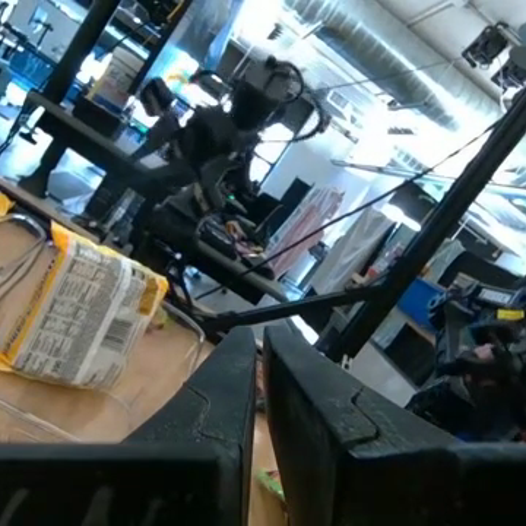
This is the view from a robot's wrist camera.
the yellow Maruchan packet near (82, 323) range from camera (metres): 0.370
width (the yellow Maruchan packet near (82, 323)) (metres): 0.093
